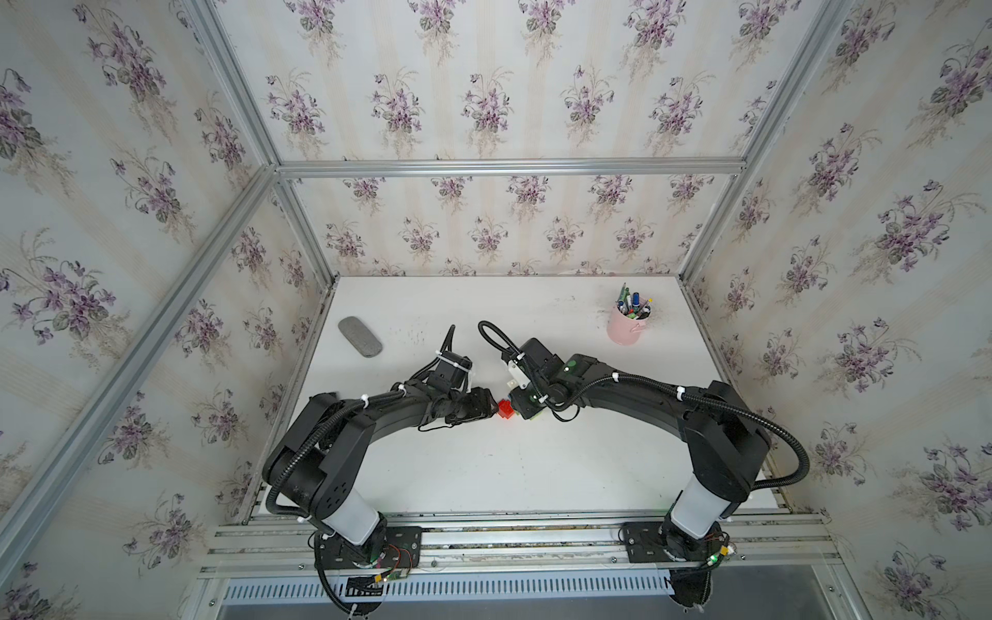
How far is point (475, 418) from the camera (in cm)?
80.4
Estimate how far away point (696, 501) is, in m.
0.572
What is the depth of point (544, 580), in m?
0.711
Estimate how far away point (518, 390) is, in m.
0.785
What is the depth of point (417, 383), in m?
0.700
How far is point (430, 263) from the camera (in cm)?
121.5
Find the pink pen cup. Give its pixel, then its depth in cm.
(626, 321), 98.1 cm
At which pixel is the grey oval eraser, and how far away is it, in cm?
(351, 326), 104.9 cm
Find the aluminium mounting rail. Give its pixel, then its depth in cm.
(528, 540), 76.1 cm
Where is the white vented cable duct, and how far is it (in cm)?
(303, 587), 70.1 cm
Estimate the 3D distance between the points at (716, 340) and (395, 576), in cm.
103.2
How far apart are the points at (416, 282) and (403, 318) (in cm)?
15.4
